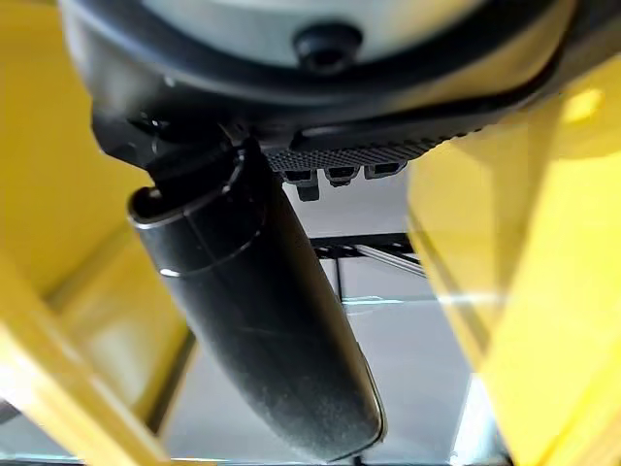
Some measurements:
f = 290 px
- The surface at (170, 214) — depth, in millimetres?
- 55 mm
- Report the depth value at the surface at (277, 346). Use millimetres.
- 68 mm
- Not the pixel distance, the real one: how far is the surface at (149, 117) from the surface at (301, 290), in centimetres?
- 4.6 cm
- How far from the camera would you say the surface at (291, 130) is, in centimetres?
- 6.0 cm
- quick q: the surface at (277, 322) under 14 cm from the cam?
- Yes
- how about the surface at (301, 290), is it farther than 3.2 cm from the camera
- Yes
